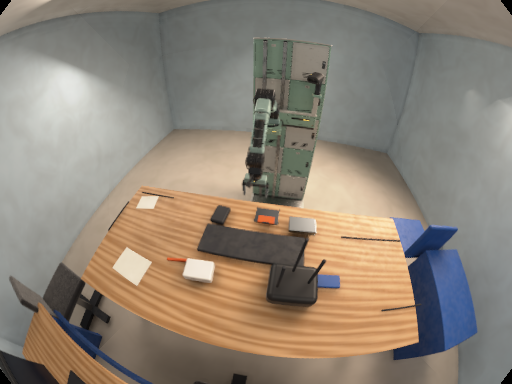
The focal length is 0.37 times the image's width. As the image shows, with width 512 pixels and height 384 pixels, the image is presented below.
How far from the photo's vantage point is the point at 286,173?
1797 millimetres

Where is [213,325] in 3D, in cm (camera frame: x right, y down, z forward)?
(-18.1, 56.9, 64.4)

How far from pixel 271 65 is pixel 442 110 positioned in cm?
259.8

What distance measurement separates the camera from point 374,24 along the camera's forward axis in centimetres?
174.0

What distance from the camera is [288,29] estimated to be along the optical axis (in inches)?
86.49

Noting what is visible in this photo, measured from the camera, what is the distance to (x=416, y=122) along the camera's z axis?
2.22 metres

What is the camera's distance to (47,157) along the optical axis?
44.47 inches

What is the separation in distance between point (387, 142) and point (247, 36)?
337.7cm

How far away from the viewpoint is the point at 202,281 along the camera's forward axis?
78.4 centimetres

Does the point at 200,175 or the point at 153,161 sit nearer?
the point at 200,175

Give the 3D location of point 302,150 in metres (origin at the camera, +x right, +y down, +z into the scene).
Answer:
(0.411, -0.367, 1.595)

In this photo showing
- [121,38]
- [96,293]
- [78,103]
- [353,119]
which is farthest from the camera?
[353,119]

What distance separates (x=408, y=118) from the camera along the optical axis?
8.042 ft

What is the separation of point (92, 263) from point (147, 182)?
75.04 inches

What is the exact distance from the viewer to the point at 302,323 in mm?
653

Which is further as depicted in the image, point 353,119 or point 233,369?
point 353,119

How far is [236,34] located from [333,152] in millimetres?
2722

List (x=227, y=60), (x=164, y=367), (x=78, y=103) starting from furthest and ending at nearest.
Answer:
(x=227, y=60) > (x=78, y=103) > (x=164, y=367)

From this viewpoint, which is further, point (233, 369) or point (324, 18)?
point (324, 18)

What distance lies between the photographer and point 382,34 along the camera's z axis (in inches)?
71.40

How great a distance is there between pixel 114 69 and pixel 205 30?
5.508ft

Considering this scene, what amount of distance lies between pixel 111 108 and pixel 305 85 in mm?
2665

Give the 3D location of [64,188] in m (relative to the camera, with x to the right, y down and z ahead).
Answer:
(-2.358, -0.043, 1.441)
